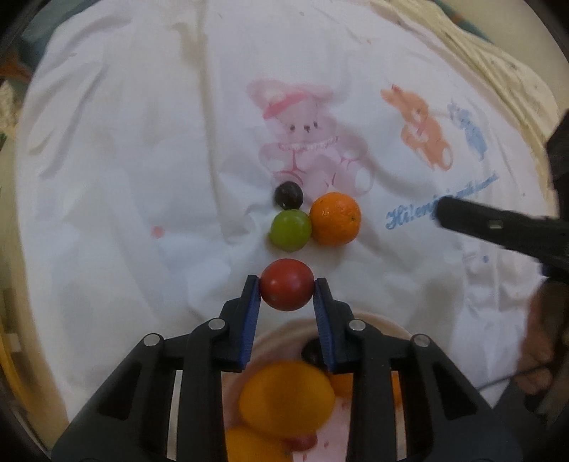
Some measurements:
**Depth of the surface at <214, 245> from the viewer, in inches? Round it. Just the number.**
6

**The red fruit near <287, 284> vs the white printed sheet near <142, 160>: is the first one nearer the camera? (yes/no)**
yes

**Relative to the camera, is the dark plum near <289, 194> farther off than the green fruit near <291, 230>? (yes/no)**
yes

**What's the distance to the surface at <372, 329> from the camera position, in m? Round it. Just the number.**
0.07

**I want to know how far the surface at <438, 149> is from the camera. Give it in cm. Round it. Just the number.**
23

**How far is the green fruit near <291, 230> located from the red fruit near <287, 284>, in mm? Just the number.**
52

